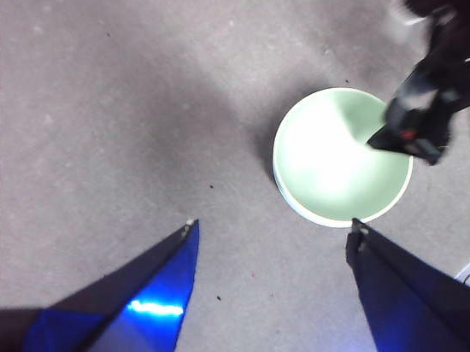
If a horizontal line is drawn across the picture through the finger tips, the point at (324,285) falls below it.
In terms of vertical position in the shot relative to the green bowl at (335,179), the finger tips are further down.
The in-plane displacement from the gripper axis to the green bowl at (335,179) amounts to 7.1 cm to the right and 11.5 cm down.
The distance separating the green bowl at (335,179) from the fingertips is 32.8 cm.
